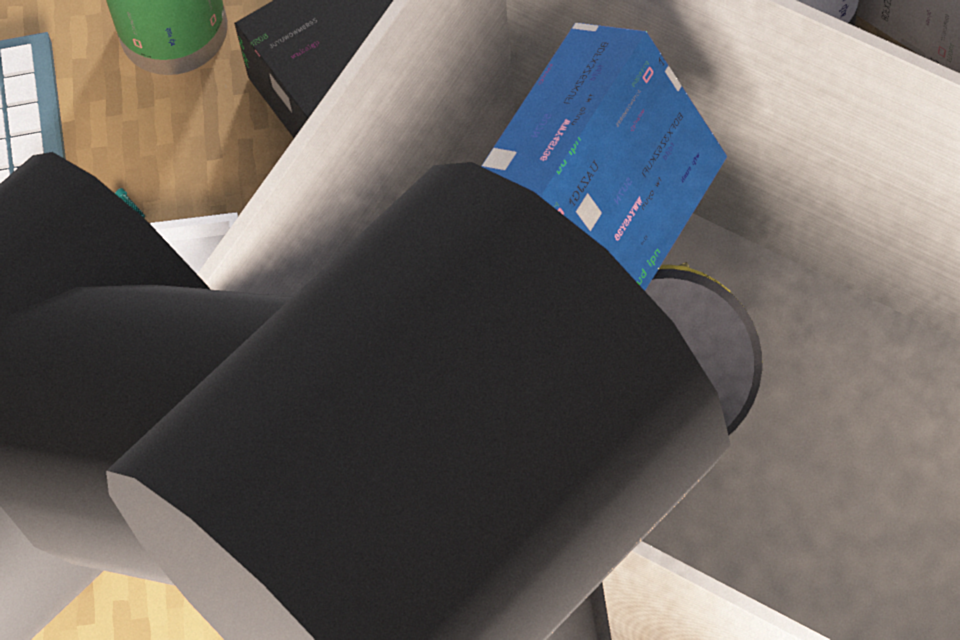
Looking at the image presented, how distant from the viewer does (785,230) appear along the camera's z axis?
1258mm

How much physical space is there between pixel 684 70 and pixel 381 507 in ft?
2.29

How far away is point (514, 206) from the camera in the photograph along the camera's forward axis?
0.54 meters

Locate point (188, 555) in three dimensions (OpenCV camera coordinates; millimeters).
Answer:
(-63, 51, 543)

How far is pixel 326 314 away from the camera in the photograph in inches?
21.13

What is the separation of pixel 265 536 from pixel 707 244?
80.2 cm

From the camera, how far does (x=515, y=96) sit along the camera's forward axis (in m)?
1.30

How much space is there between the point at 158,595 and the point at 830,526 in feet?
1.08

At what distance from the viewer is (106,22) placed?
1.38 metres

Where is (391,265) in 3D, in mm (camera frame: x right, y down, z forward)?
(-19, -12, 540)

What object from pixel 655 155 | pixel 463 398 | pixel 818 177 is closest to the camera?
pixel 463 398

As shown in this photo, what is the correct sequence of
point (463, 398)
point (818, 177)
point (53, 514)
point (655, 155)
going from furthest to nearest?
point (818, 177)
point (655, 155)
point (53, 514)
point (463, 398)

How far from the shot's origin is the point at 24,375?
0.61 metres

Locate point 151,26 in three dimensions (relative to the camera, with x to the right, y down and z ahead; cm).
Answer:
(-17.2, -15.4, 131.5)

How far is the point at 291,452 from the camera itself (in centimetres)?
51.4

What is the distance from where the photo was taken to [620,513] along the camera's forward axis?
539 millimetres

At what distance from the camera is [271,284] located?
1113mm

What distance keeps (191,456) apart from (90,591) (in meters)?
0.72

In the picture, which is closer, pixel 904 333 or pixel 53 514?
pixel 53 514

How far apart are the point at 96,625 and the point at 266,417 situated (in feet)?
2.36

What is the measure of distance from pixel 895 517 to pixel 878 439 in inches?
1.65

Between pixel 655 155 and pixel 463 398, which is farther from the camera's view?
pixel 655 155
